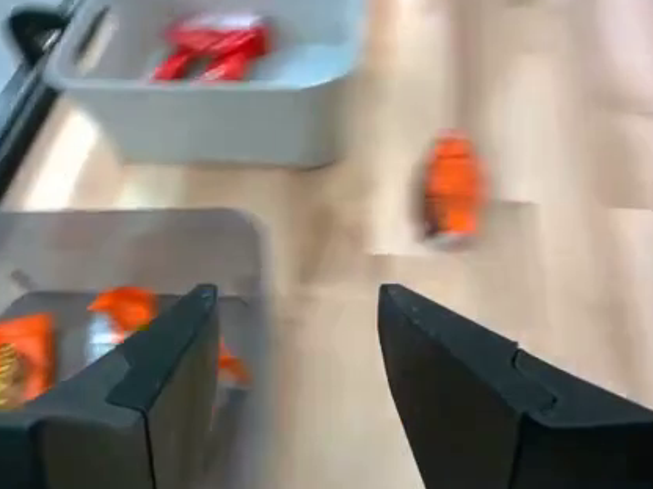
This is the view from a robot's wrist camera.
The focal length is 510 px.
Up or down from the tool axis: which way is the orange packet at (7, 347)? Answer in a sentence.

In the gripper's frame, pointing straight at the orange packet at (7, 347) requires the gripper to move down.

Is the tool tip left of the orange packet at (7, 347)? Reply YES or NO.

NO

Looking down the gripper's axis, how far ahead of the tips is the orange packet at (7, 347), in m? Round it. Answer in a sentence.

The orange packet at (7, 347) lies ahead of the gripper tips, along the gripper axis, by 0.14 meters.

